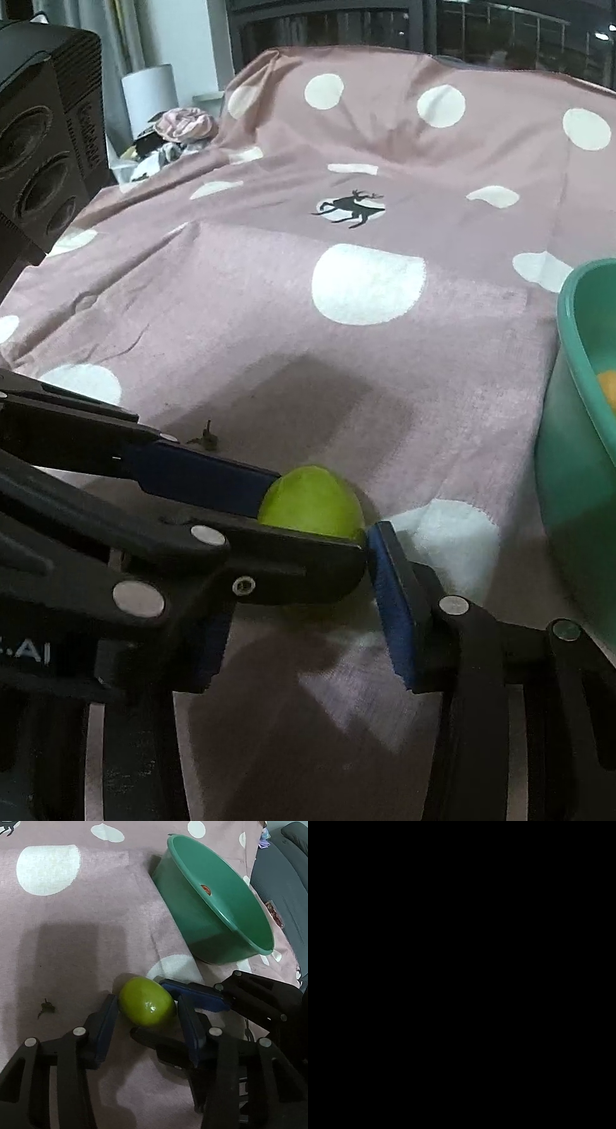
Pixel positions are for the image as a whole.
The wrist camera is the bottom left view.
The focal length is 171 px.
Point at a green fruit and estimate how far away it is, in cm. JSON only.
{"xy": [147, 1001], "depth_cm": 10.8}
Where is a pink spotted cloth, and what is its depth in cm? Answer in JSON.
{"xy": [10, 930], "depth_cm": 10.3}
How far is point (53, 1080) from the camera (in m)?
0.077
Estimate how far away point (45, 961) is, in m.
0.111
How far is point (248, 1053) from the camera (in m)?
0.062
